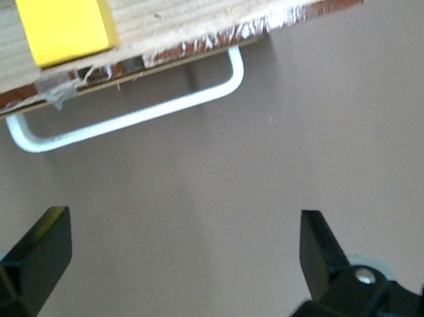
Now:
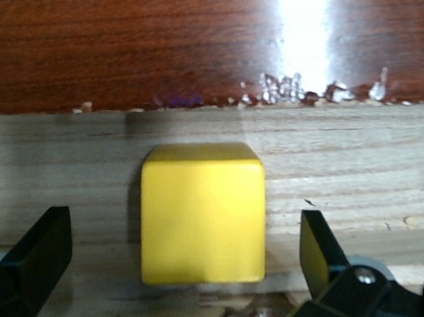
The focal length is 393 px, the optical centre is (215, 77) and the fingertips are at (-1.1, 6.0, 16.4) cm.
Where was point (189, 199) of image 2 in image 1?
[48, 7]
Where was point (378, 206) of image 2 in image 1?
[205, 6]
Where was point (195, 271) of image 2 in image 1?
[66, 48]
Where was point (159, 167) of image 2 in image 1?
out of view
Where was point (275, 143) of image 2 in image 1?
out of view
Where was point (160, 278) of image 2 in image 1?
[45, 58]
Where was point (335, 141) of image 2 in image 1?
out of view
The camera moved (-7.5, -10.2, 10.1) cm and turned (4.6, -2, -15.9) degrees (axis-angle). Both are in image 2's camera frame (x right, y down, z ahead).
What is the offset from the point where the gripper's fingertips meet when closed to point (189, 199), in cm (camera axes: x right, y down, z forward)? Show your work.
Match in image 1: (48, 7)
Lens distortion: small
Without the rotation = (48, 7) rotated by (-4.6, 2, 15.9) degrees = (87, 0)
Disparity in y = 0 - 199 = -199 px
Pixels from centre = 0 - 77 = -77 px
Depth = (focal length * move down - pixels from centre * move ahead) / disparity = (393 * (-10.2) - (-77) * 10.1) / (-199) = (-4008.6 - (-777.7)) / (-199) = -3230.9 / (-199) = 16.2 cm
Right of the camera = (x - centre x) * depth / focal length = (189 - 215) * 16.2 / 393 = -1.1 cm
Down from the camera = (y - centre y) * depth / focal length = (199 - 77) * 16.2 / 393 = 5.0 cm
From the fingertips = (right, down, depth) - fingertips = (-1.1, 5.0, 16.2) - (-1.1, 6.0, 16.4) = (0.0, -1.0, -0.2) cm
Between the fingers? yes
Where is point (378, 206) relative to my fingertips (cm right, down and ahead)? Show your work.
Match in image 1: (205, 6)
Lens distortion: small
Without the rotation = (205, 6) rotated by (-4.6, 2, 15.9) degrees = (234, 40)
Disparity in y = 40 - 206 = -166 px
Pixels from centre = 40 - 77 = -37 px
Depth = (focal length * move down - pixels from centre * move ahead) / disparity = (393 * (-10.2) - (-37) * 10.1) / (-166) = (-4008.6 - (-373.7)) / (-166) = -3634.9 / (-166) = 21.9 cm
Right of the camera ≈ 9.2 cm
Down from the camera ≈ 7.3 cm
From the fingertips = (right, down, depth) - fingertips = (9.2, 7.3, 21.9) - (-1.1, 6.0, 16.4) = (10.3, 1.3, 5.5) cm
Between the fingers? no
